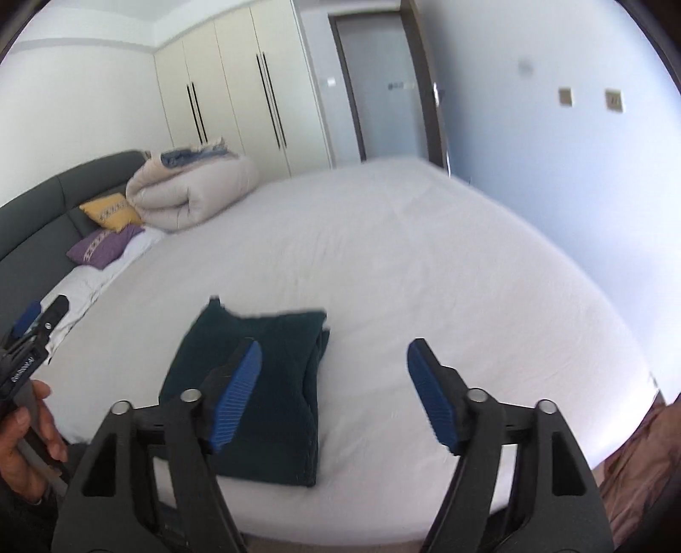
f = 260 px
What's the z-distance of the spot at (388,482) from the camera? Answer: 7.1 inches
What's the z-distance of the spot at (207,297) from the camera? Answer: 22.4 inches
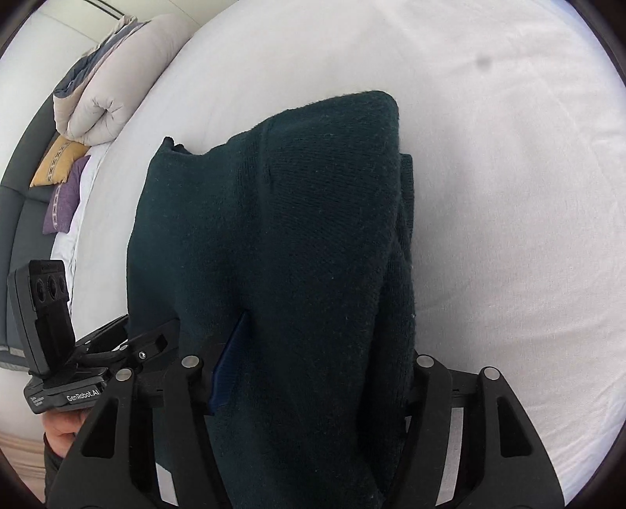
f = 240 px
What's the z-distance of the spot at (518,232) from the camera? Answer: 3.1 inches
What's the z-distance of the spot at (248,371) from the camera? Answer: 4.4 inches
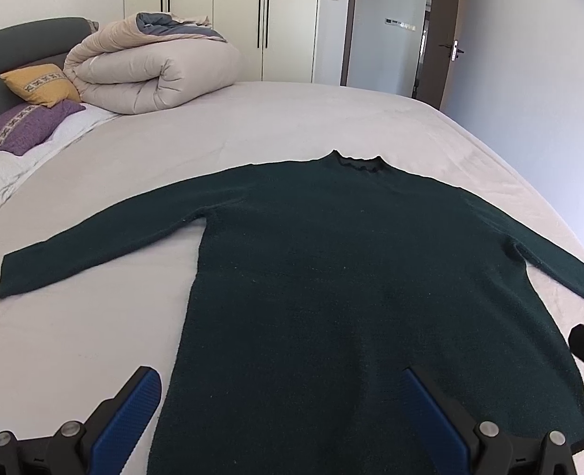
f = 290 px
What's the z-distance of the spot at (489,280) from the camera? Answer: 12.4 inches
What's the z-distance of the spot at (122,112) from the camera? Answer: 40.1 inches
